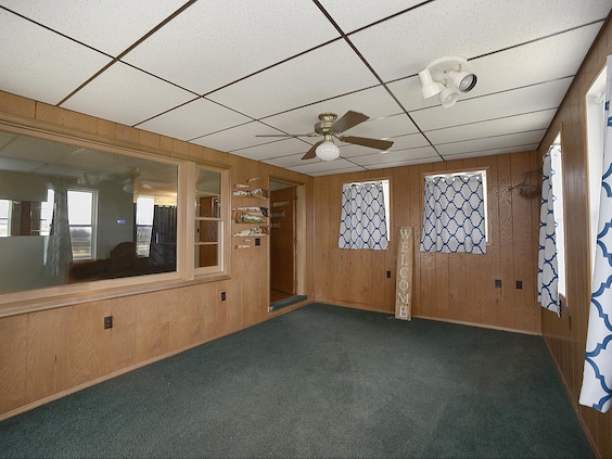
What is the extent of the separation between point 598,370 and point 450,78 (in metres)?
1.67

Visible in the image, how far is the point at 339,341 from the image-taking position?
348 centimetres

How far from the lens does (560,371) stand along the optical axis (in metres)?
2.70

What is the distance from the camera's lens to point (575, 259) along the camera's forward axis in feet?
7.05

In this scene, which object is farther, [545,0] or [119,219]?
[119,219]

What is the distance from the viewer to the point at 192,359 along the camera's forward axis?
9.56 feet

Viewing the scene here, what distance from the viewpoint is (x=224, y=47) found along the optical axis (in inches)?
63.4

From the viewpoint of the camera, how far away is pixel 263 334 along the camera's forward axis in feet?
12.0

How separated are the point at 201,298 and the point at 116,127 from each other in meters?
1.98

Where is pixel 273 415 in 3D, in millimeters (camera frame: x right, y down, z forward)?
(-233, 1325, 2069)

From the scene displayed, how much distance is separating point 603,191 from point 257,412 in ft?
7.70

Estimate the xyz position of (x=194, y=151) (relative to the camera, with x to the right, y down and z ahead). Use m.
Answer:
(-1.31, -0.92, 3.38)

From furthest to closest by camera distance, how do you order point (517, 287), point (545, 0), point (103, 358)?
point (517, 287)
point (103, 358)
point (545, 0)

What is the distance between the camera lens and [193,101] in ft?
7.49

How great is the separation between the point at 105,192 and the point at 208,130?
44.7 inches

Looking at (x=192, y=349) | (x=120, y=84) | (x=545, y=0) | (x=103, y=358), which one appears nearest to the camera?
(x=545, y=0)

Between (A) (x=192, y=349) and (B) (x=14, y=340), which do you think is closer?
(B) (x=14, y=340)

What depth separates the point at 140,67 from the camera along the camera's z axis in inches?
70.4

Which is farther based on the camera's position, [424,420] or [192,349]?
[192,349]

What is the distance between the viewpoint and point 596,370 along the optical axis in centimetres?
130

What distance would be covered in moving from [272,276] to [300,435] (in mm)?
4106

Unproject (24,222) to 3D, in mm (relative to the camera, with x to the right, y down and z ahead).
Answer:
(-2182, -50, 2173)

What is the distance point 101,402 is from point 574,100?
4.10 metres
